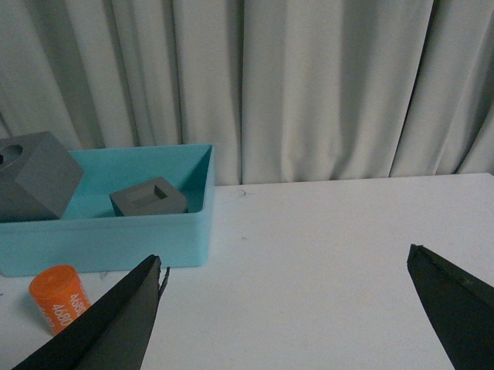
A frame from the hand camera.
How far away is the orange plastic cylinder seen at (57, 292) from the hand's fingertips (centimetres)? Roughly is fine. Around 32 centimetres, I'd say.
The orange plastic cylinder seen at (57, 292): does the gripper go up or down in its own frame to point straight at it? Move down.
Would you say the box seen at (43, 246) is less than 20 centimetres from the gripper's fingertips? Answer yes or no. no
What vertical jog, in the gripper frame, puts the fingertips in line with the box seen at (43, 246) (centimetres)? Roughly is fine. The gripper should go 21 centimetres down.
